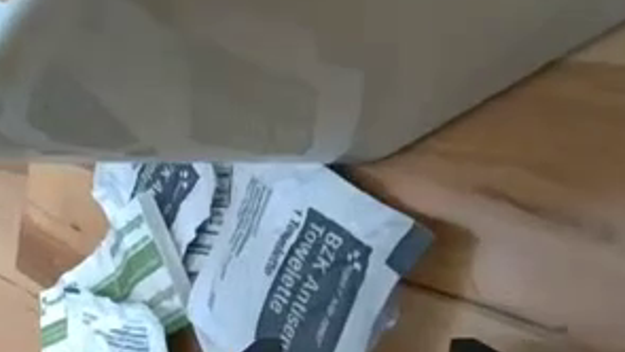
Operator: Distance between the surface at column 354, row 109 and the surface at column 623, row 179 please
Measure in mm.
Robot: Approx. 42 mm.
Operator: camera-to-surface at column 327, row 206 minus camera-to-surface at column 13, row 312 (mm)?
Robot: Approx. -113 mm.
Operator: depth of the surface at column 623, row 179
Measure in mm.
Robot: Approx. 103 mm.
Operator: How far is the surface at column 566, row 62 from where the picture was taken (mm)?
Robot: Approx. 111 mm.
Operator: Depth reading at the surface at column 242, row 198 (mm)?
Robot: Approx. 154 mm.
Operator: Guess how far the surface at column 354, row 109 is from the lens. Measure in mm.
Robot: Approx. 102 mm.
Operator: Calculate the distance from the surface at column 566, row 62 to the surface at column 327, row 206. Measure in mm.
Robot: Approx. 50 mm.
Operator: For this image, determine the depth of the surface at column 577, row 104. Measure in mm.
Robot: Approx. 109 mm.
